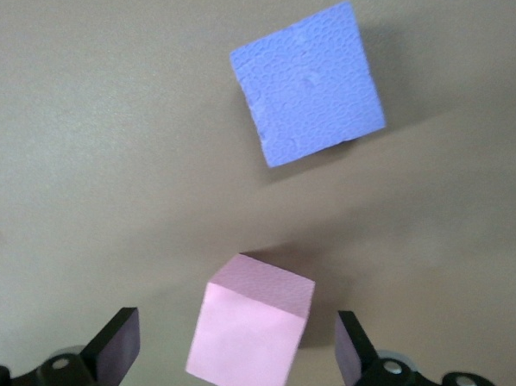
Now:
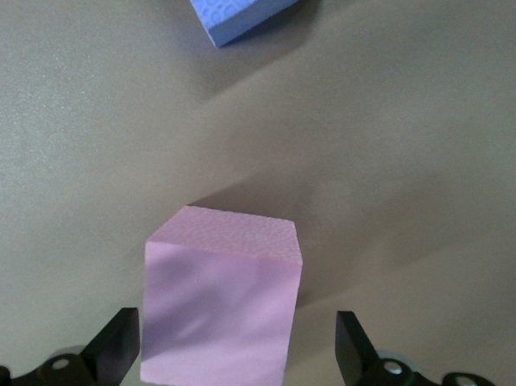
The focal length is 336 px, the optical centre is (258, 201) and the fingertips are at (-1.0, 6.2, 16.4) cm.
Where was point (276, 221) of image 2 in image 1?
[301, 279]
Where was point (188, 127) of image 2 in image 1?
[251, 200]
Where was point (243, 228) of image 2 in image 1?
[274, 282]
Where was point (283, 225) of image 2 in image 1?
[304, 284]
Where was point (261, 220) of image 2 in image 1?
[290, 276]
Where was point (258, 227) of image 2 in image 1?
[285, 282]
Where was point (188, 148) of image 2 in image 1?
[248, 214]
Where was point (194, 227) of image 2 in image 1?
[241, 274]
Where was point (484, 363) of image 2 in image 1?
out of view
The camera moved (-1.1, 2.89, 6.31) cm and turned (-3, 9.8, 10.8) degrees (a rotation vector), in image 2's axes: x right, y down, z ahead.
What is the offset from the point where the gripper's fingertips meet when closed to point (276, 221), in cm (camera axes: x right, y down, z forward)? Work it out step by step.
Match in image 1: (301, 279)
Lens distortion: small
Corrected for the turn = (301, 279) rotated by (3, -9.8, -10.8) degrees = (255, 256)
Parallax in y = 256 - 221 = 35 px
Pixels from centre = 256 - 201 = 55 px
Depth = (focal length × move down - pixels from centre × move ahead) / parallax = (336 × 2.89 - 55 × 6.31) / 35 = (971.04 - 347.05) / 35 = 623.99 / 35 = 17.8 cm
Right of the camera = (x - centre x) × depth / focal length = (276 - 258) × 17.8 / 336 = 1.0 cm
Down from the camera = (y - centre y) × depth / focal length = (221 - 201) × 17.8 / 336 = 1.1 cm
Offset = (right, down, depth) - fingertips = (1.0, 1.1, 17.8) - (-1.0, 6.2, 16.4) = (2.0, -5.1, 1.4) cm
Between the fingers? no
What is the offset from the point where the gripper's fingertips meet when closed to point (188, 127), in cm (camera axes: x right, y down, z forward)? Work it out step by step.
Match in image 1: (251, 200)
Lens distortion: small
Corrected for the turn = (251, 200) rotated by (3, -9.8, -10.8) degrees = (191, 189)
Parallax in y = 189 - 127 = 62 px
Pixels from centre = 189 - 201 = -12 px
Depth = (focal length × move down - pixels from centre × move ahead) / parallax = (336 × 2.89 - (-12) × 6.31) / 62 = (971.04 - (-75.72)) / 62 = 1046.76 / 62 = 16.9 cm
Right of the camera = (x - centre x) × depth / focal length = (188 - 258) × 16.9 / 336 = -3.5 cm
Down from the camera = (y - centre y) × depth / focal length = (127 - 201) × 16.9 / 336 = -3.7 cm
Offset = (right, down, depth) - fingertips = (-3.5, -3.7, 16.9) - (-1.0, 6.2, 16.4) = (-2.5, -9.9, 0.5) cm
Between the fingers? no
